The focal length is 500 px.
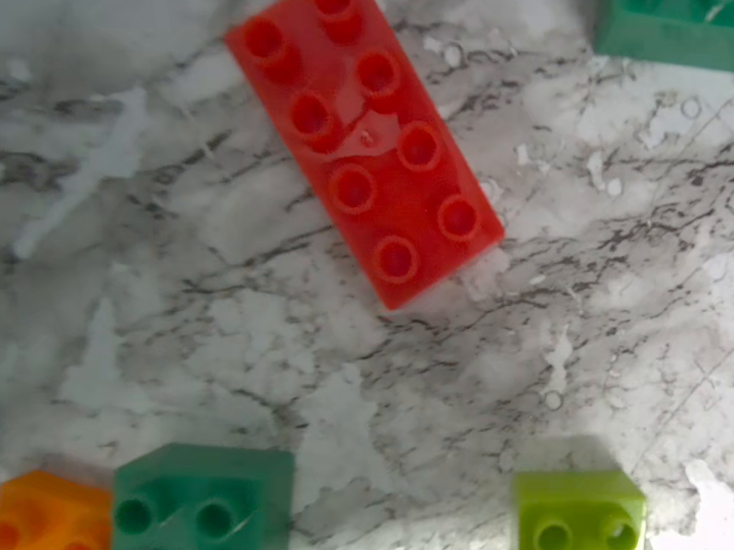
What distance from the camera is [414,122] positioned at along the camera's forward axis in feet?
0.345

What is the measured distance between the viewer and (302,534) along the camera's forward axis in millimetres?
128

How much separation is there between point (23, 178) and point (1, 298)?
0.085 ft

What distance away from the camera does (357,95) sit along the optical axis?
0.111 metres

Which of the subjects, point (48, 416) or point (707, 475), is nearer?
point (707, 475)

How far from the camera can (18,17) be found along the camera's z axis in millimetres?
141

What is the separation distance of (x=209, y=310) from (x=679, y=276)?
0.380 feet

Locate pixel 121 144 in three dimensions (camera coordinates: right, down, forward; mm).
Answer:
(-51, -26, 137)

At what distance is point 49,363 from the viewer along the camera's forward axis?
0.140 meters

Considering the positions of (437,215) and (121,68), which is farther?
(121,68)

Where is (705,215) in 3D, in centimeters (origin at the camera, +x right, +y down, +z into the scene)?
(8.5, -1.5, 11.0)

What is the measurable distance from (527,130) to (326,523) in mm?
104

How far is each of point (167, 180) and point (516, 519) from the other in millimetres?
108

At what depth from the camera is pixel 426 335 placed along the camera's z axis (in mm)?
123

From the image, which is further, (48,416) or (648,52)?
(48,416)

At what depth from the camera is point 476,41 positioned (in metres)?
0.123

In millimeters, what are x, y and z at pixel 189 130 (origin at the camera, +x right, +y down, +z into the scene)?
(-37, -30, 134)

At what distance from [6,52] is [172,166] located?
0.127ft

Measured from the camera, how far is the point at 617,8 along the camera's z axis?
0.337 ft

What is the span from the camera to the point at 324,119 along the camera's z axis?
0.367 feet

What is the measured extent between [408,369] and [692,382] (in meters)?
0.074
